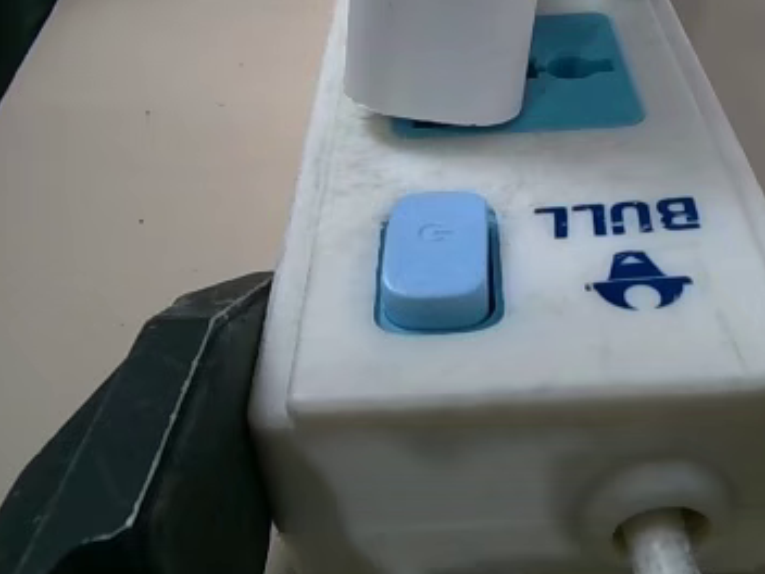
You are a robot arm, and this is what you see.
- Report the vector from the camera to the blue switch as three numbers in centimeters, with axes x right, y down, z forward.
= (-0.3, 0.4, 8.1)
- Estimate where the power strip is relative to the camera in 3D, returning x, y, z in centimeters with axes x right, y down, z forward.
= (0.8, 1.2, 7.8)
